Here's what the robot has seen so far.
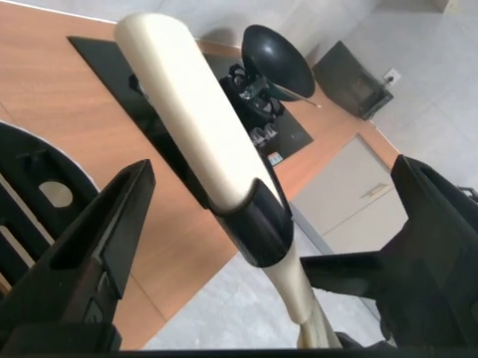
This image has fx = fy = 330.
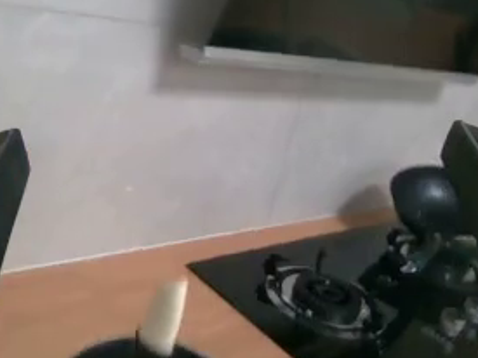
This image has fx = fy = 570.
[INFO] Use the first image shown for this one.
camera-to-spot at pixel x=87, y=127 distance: 0.54 m
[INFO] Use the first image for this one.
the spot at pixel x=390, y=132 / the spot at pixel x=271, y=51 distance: 1.09 m
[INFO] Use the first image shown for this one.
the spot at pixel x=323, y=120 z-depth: 1.40 m
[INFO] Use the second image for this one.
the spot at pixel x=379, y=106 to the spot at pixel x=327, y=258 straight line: 0.43 m
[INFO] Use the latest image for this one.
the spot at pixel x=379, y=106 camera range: 1.41 m
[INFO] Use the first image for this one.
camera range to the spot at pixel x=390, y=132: 1.80 m
